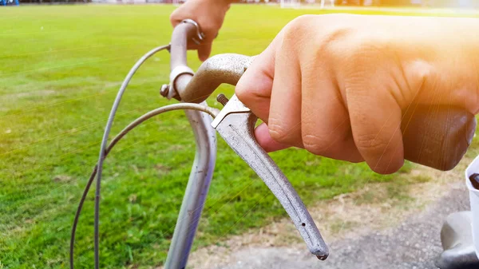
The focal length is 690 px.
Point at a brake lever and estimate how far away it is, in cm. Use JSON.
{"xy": [267, 170], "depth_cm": 41.6}
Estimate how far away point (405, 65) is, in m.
0.310
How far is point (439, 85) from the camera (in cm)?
30.8
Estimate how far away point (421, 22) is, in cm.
31.4
